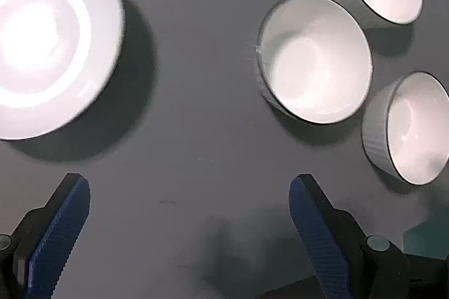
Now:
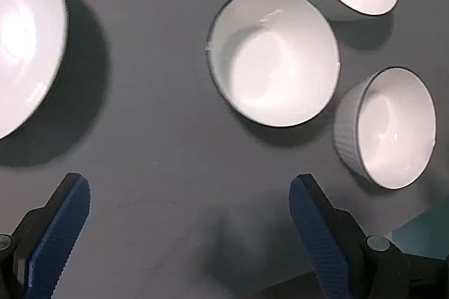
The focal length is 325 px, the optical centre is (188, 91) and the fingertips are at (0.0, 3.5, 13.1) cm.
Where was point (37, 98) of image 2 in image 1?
[89, 94]
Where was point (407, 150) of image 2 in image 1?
[427, 150]
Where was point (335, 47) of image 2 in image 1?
[368, 52]
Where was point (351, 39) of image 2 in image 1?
[378, 46]
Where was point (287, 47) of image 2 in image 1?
[322, 52]
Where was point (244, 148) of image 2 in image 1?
[281, 148]
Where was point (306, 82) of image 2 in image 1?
[340, 84]
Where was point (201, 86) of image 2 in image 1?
[244, 87]
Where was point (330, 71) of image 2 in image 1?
[362, 74]
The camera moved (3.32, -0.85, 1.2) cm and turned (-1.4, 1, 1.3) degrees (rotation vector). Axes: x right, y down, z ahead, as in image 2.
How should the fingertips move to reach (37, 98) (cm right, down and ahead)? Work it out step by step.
Same point in image 1: (89, 94)
Lens distortion: too large to triangulate
Estimated depth ≈ 20.9 cm
Right of the camera ≈ -10.5 cm
Down from the camera ≈ 0.5 cm
Offset = (right, down, depth) − fingertips = (-10.5, 0.5, 20.9) − (0.0, 3.5, 13.1) = (-10.5, -3.0, 7.8) cm
Between the fingers? no
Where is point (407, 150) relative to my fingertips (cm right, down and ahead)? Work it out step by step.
Same point in image 1: (427, 150)
Lens distortion: too large to triangulate
Estimated depth ≈ 26.7 cm
Right of the camera ≈ 21.9 cm
Down from the camera ≈ 5.9 cm
Offset = (right, down, depth) − fingertips = (21.9, 5.9, 26.7) − (0.0, 3.5, 13.1) = (21.9, 2.4, 13.6) cm
Between the fingers? no
